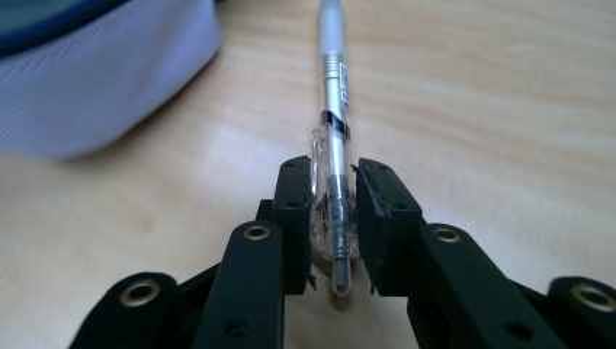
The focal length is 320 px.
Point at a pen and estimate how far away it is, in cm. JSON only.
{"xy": [331, 221], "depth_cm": 9.2}
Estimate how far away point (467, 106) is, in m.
0.139
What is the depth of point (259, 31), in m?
0.156
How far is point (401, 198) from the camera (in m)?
0.076
